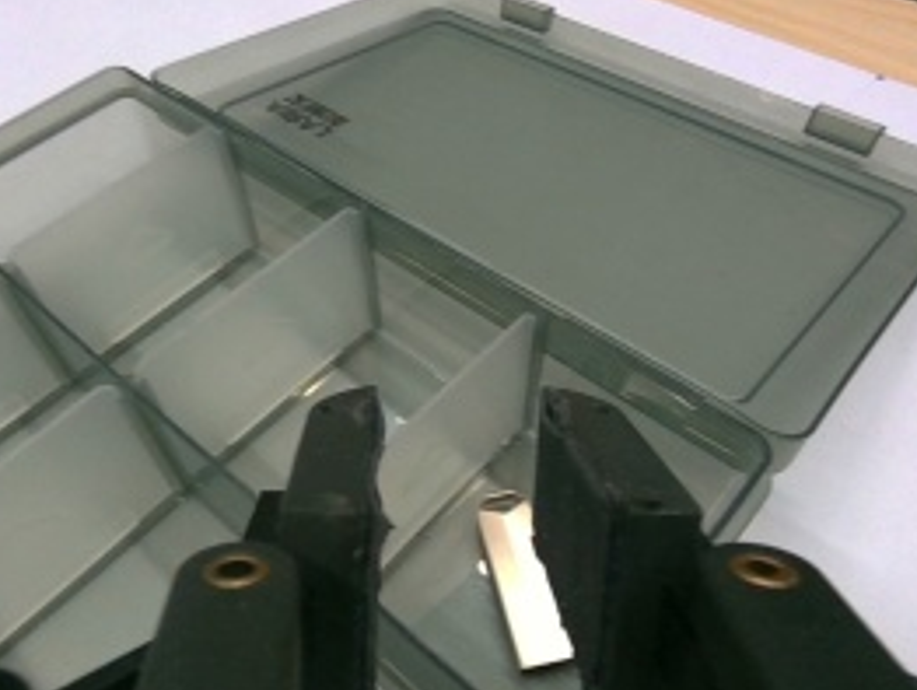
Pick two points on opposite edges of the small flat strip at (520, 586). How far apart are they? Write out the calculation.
Physical size ≈ 3.8 cm
Edges: (493, 491), (543, 666)
Size in the image = sqrt((543 - 493)^2 + (666 - 491)^2) = 182 px
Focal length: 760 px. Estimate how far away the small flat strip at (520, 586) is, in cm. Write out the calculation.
Depth = focal length * physical size / size in the image = 760 * 3.8 / 182 = 15.9 cm
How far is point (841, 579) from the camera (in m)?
0.154
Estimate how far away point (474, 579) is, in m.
0.158
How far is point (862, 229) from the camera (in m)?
0.204
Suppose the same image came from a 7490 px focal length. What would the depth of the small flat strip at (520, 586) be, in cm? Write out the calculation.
Depth = focal length * physical size / size in the image = 7490 * 3.8 / 182 = 156.4 cm
